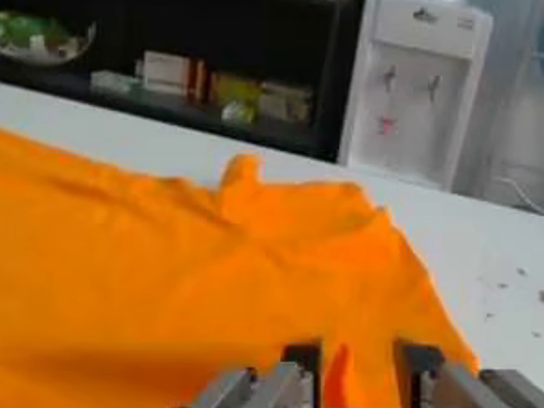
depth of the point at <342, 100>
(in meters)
1.779 m
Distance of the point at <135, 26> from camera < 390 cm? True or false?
true
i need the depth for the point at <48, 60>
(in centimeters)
186.5 cm
